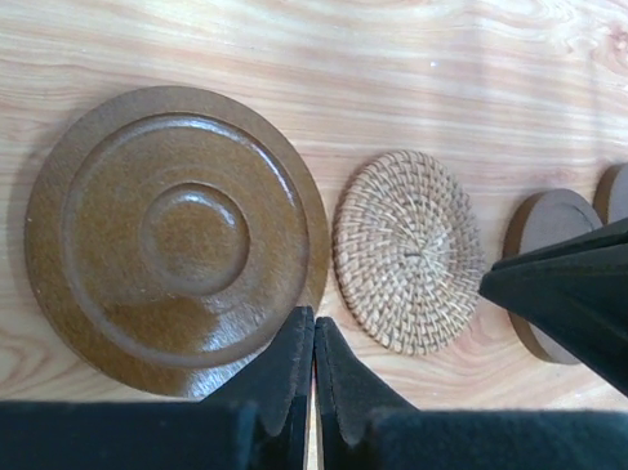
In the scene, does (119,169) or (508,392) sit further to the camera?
(508,392)

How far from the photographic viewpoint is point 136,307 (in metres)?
0.17

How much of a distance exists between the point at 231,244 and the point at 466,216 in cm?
13.6

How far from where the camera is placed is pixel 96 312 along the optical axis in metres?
0.16

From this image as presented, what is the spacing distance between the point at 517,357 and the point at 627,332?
10.8 cm

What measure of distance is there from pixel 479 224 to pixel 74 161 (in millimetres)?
209

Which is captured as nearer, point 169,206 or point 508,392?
point 169,206

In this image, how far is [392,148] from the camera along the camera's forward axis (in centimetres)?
25.1

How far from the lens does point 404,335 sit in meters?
0.23

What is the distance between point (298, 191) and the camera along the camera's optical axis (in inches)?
8.00

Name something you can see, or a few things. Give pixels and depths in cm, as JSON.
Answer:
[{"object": "brown coaster", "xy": [178, 236], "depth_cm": 17.8}]

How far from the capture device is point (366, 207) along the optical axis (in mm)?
229

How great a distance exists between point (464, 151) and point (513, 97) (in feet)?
0.21

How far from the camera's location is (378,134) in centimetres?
24.6

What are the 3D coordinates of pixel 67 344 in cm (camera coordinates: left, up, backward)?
(7.7, -3.4, -15.5)

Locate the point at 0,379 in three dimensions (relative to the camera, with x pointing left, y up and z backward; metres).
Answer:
(0.094, -0.043, -0.148)

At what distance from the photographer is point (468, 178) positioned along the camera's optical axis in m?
0.28

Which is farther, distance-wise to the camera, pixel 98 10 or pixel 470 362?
pixel 470 362
